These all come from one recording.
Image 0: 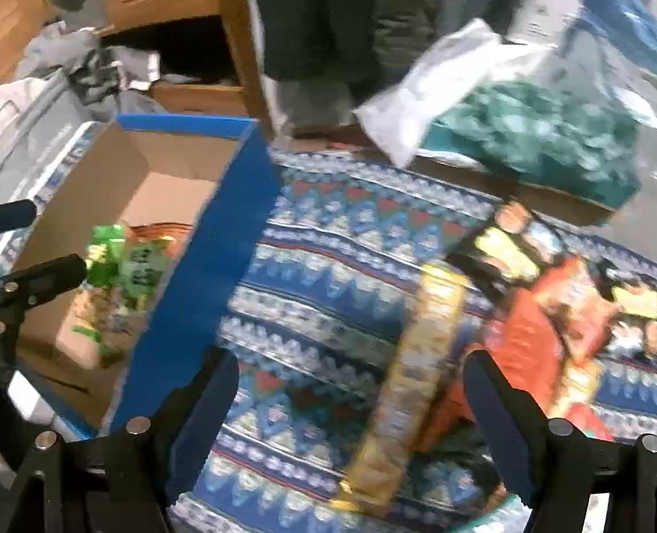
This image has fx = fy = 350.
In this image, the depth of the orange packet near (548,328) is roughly 9.3 inches.
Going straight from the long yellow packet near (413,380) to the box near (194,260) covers 7.7 inches.
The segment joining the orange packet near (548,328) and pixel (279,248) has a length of 10.4 inches.
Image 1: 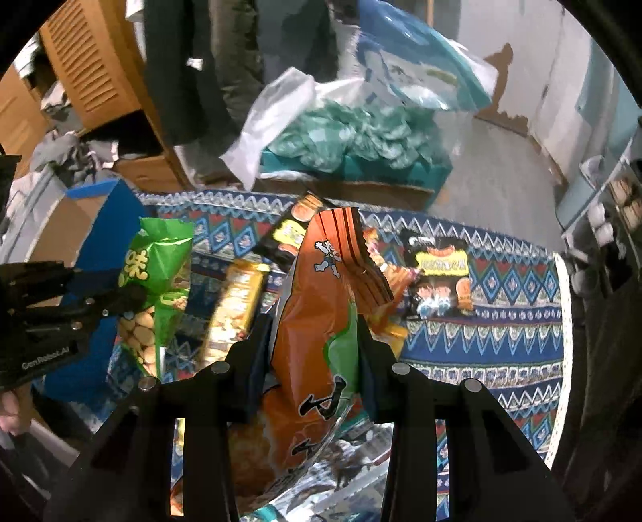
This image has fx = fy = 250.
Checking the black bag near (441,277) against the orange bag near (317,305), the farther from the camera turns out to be the black bag.
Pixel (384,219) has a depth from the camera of 11.5 inches.
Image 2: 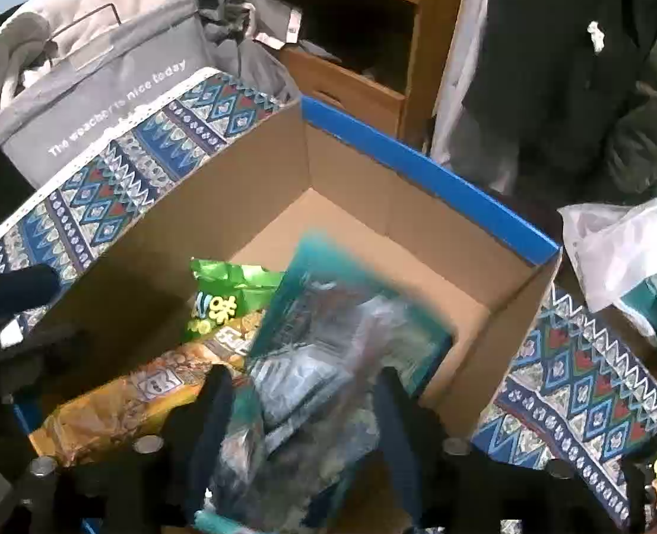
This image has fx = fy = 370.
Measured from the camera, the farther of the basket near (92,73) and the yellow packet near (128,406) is the basket.
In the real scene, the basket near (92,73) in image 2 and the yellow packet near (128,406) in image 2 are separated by 16.6 inches, point to point.
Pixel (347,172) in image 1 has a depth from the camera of 16.2 inches.
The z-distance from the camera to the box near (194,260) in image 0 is 10.3 inches.
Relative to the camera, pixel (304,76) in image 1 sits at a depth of 14.5 inches.
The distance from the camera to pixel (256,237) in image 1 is 12.2 inches.
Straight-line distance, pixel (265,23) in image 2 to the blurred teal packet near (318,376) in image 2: 34.0 inches.
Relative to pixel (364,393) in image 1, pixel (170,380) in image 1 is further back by 5.9 inches.
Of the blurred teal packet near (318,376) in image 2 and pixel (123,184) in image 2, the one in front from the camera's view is the blurred teal packet near (318,376) in image 2.
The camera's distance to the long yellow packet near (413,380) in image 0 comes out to 10.4 inches.
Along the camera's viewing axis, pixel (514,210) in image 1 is 29.4 inches out.
